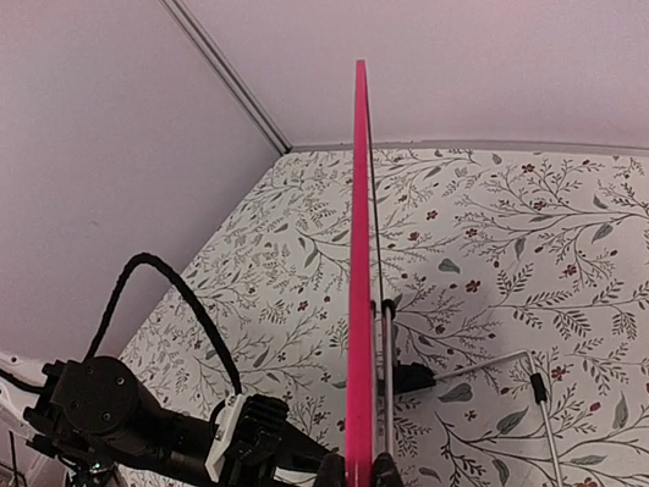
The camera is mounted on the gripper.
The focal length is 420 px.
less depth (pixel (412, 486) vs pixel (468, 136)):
pixel (412, 486)
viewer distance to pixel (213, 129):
90.9 centimetres
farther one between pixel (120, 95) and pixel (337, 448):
pixel (120, 95)
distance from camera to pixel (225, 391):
53.2 centimetres
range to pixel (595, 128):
44.5 centimetres
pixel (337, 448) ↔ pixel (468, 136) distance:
48.9 centimetres
